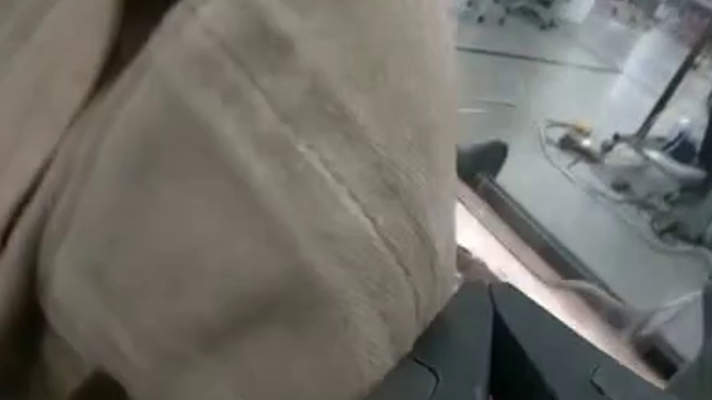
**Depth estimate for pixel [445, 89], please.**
0.09 metres.

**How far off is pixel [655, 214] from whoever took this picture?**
3.13 metres or so.

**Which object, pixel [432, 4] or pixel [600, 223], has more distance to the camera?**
I think pixel [600, 223].

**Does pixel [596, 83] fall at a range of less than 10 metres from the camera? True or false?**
true

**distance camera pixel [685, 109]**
3.43 metres or so.

